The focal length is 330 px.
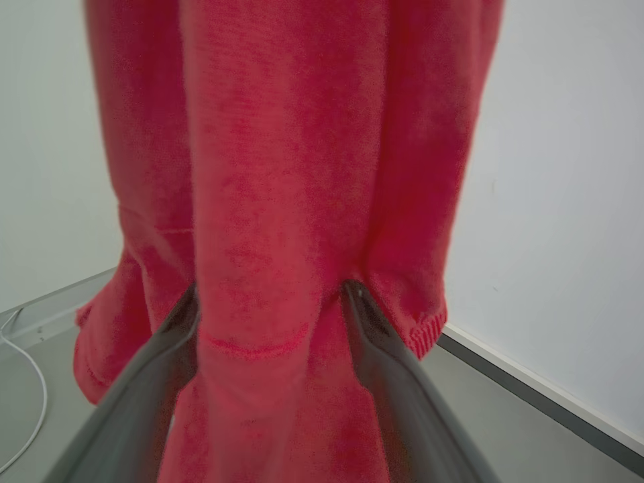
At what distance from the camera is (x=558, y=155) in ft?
1.735

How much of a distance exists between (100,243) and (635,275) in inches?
36.21

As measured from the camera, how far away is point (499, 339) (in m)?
0.694

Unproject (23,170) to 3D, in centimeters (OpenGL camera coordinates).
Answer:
(-49.2, 12.1, -48.8)

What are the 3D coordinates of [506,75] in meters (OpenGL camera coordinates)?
(0.277, 0.250, -0.541)

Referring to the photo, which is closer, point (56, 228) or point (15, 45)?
point (15, 45)

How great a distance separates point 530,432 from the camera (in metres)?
0.587

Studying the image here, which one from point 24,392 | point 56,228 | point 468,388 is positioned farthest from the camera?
point 468,388

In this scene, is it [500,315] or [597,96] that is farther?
[500,315]

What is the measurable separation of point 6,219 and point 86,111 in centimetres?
22.8

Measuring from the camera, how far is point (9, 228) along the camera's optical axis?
497 mm

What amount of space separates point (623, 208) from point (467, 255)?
244mm

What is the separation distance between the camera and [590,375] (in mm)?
592

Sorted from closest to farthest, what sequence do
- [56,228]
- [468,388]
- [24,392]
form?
[24,392], [56,228], [468,388]

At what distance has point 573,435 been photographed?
1.925 ft

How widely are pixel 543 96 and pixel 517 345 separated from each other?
44.6cm

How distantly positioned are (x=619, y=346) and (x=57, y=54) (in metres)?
1.000

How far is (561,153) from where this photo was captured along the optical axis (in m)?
0.525

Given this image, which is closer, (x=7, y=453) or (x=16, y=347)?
(x=7, y=453)

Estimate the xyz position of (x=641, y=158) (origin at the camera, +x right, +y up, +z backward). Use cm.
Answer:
(41.4, 10.7, -46.3)

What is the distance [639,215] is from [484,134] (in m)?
0.241

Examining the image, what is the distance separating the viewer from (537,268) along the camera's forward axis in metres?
0.602

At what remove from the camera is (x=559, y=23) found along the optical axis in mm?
476
